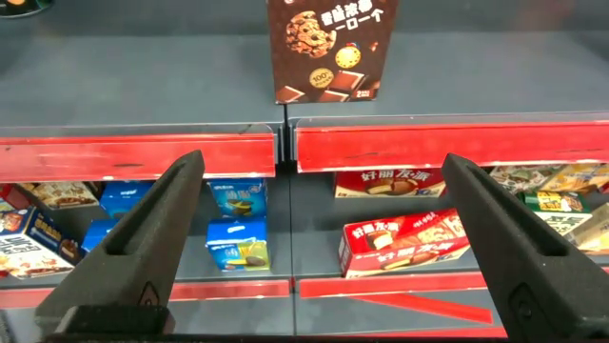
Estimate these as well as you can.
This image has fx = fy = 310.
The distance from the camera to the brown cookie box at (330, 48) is 0.249 metres.
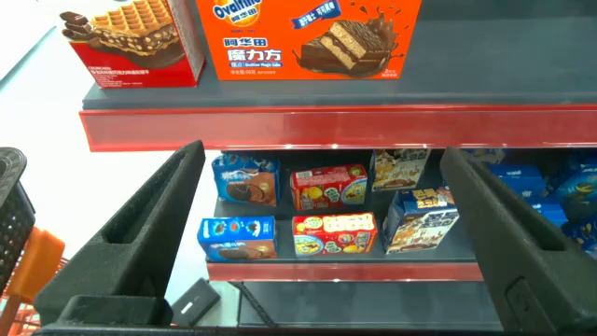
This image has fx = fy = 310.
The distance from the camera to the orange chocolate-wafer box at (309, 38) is 0.255 metres.
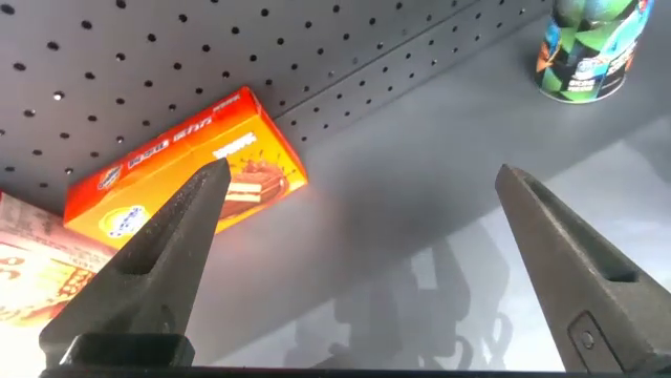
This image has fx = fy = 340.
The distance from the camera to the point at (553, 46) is 0.267 metres.
